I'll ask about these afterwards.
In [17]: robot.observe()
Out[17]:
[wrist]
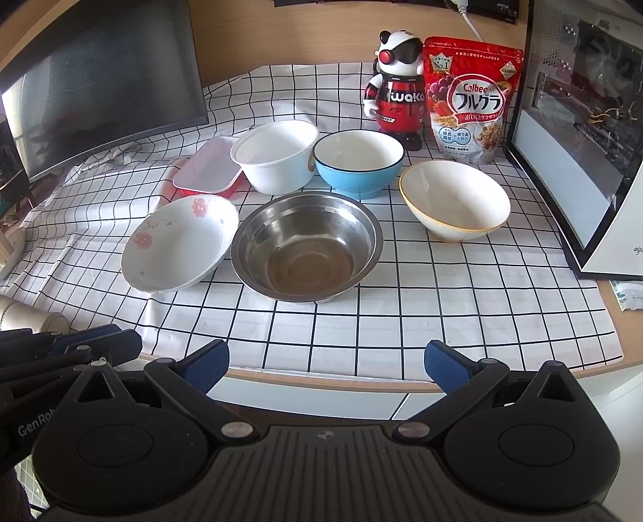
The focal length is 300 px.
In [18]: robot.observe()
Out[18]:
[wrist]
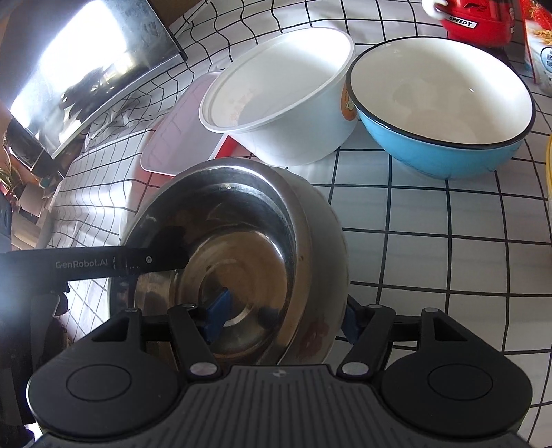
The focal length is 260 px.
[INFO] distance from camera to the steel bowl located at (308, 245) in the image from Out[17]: 39.9cm
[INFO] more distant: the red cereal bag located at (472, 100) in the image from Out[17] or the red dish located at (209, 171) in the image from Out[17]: the red dish
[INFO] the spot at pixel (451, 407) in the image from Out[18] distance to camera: 3.6cm
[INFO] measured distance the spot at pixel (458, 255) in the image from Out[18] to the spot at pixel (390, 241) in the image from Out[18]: 5.3cm
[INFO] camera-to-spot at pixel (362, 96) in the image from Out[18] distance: 15.0cm
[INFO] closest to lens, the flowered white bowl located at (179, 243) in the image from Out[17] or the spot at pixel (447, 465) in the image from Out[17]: the spot at pixel (447, 465) in the image from Out[17]
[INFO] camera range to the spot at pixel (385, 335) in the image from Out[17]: 31.4cm
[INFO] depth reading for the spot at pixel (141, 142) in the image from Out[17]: 62.0cm
